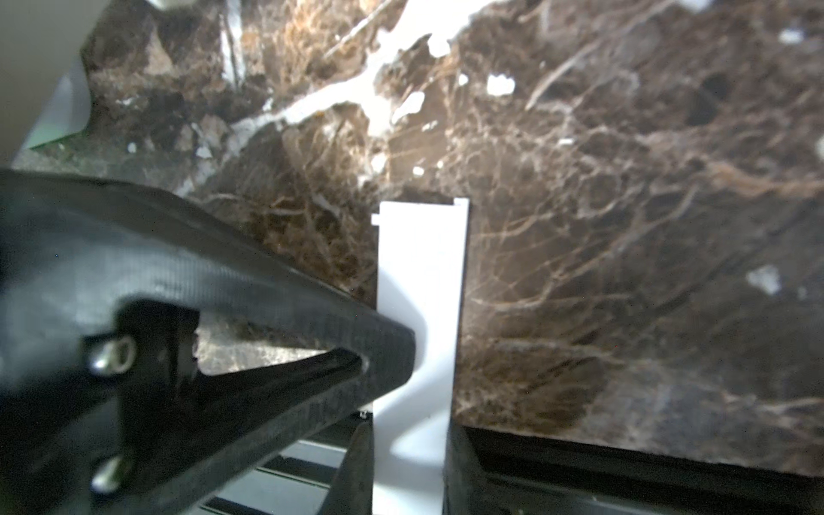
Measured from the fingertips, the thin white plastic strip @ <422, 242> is 2 in away.
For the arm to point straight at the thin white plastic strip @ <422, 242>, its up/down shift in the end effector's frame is 2 in up.
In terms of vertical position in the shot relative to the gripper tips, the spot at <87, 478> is further down.
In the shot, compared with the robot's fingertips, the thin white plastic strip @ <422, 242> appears higher.
